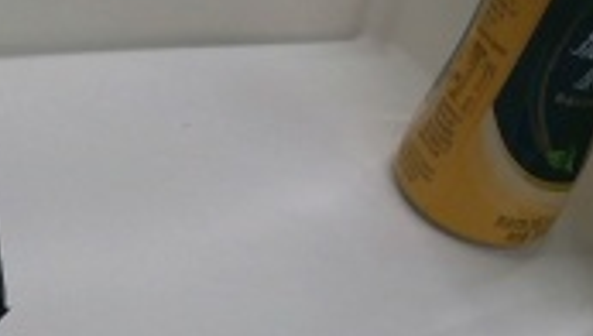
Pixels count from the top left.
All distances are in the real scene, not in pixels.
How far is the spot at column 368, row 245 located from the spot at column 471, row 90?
about 2.3 inches
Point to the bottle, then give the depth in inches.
column 570, row 29, 8.2 inches
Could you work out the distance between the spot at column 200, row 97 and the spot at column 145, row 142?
about 1.4 inches
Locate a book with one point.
I don't see any book in this image.
